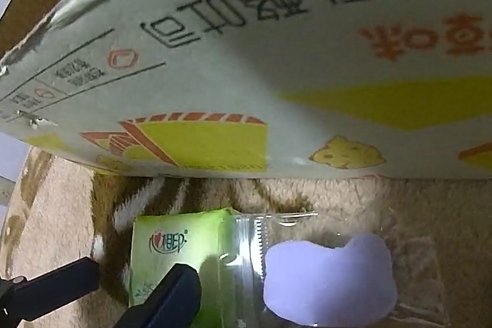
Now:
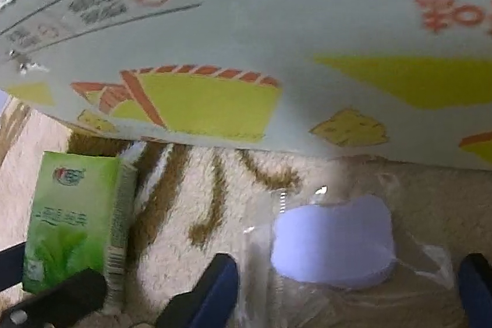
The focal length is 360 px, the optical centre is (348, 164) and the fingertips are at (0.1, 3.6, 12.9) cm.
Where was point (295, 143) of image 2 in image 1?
[300, 169]
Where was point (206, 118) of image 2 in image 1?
[210, 155]
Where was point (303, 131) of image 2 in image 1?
[303, 159]
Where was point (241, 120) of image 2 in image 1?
[242, 154]
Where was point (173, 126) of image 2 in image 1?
[182, 164]
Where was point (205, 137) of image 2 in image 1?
[215, 171]
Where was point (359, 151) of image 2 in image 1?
[362, 172]
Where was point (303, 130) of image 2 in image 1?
[302, 158]
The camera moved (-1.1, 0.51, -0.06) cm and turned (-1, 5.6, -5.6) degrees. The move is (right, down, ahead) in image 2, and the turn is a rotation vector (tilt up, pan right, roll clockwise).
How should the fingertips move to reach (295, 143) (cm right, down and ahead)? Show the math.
In image 1: (300, 169)
Lens distortion: small
With the camera's turn undone = (300, 169) rotated by (1, -5.6, 5.6) degrees = (264, 156)
Parallax in x = 264 − 295 = -31 px
Pixels from centre = 264 − 348 = -84 px
Depth = (focal length × move right − pixels from centre × move ahead) / parallax = (360 × (-1.1) − (-84) × (-0.06)) / (-31) = (-396 − 5.04) / (-31) = -401.04 / (-31) = 12.9 cm
Right of the camera = (x − centre x) × depth / focal length = (295 − 348) × 12.9 / 360 = -1.9 cm
Down from the camera = (y − centre y) × depth / focal length = (143 − 164) × 12.9 / 360 = -0.8 cm
Offset = (right, down, depth) − fingertips = (-1.9, -0.8, 12.9) − (0.1, 3.6, 12.9) = (-2.0, -4.4, 0.0) cm
Would the fingertips close on that exact spot? no
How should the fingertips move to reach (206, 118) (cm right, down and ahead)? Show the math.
In image 1: (210, 155)
Lens distortion: small
With the camera's turn undone = (210, 155) rotated by (1, -5.6, 5.6) degrees = (170, 132)
Parallax in x = 170 − 206 = -36 px
Pixels from centre = 170 − 348 = -178 px
Depth = (focal length × move right − pixels from centre × move ahead) / parallax = (360 × (-1.1) − (-178) × (-0.06)) / (-36) = (-396 − 10.68) / (-36) = -406.68 / (-36) = 11.3 cm
Right of the camera ≈ -4.7 cm
Down from the camera ≈ -1.5 cm
Offset = (right, down, depth) − fingertips = (-4.7, -1.5, 11.3) − (0.1, 3.6, 12.9) = (-4.8, -5.1, -1.6) cm
Would the fingertips close on that exact spot? no
